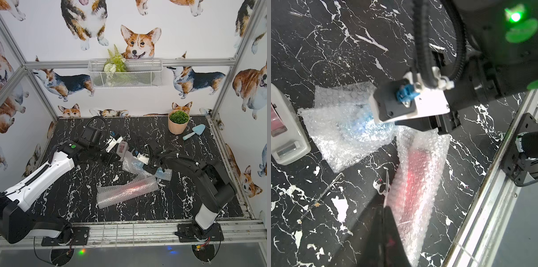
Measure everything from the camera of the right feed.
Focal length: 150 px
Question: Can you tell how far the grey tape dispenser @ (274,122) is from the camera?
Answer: 18.9 centimeters.

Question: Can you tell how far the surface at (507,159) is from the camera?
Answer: 42.0 centimeters.

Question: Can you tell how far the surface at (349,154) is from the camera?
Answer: 27.1 centimeters.

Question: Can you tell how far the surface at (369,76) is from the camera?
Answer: 31.9 centimeters.

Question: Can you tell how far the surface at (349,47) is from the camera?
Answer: 31.4 centimeters.

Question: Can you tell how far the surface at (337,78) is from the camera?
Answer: 29.0 centimeters.

